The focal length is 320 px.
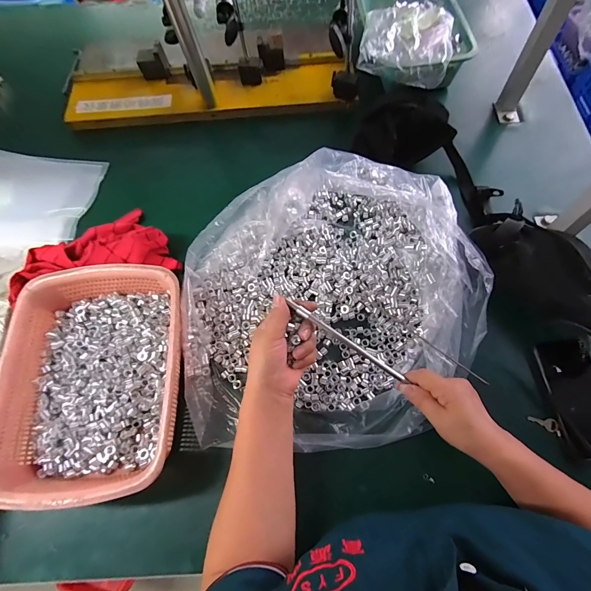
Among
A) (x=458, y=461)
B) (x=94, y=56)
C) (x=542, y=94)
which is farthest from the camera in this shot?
(x=94, y=56)

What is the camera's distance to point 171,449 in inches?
16.87

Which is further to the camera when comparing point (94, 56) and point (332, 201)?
point (94, 56)

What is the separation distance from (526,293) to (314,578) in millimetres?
444

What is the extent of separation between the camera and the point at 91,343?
19.05 inches

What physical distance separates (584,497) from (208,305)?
20.64 inches

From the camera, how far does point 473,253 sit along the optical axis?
0.43 metres

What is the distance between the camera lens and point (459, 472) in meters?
0.37

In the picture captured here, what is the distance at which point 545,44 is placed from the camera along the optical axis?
0.52 m

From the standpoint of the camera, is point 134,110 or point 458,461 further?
point 134,110

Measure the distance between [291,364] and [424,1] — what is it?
81.1cm

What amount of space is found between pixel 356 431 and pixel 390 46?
2.195 feet

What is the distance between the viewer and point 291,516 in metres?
0.36

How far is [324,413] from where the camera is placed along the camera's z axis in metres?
0.43

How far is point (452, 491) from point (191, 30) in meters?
0.80

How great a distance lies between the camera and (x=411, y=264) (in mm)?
481

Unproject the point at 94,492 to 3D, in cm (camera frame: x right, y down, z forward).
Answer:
(-21.8, 21.9, 35.5)

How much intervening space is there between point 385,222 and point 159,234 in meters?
0.38

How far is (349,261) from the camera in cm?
51.5

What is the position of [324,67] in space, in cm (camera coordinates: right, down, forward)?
(6.8, -47.4, 72.0)

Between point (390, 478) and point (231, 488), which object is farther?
point (390, 478)

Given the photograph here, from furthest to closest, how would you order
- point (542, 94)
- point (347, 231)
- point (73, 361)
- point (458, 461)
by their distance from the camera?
point (542, 94) → point (347, 231) → point (73, 361) → point (458, 461)

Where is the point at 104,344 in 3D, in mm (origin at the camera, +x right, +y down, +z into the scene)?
(-270, 74, 482)
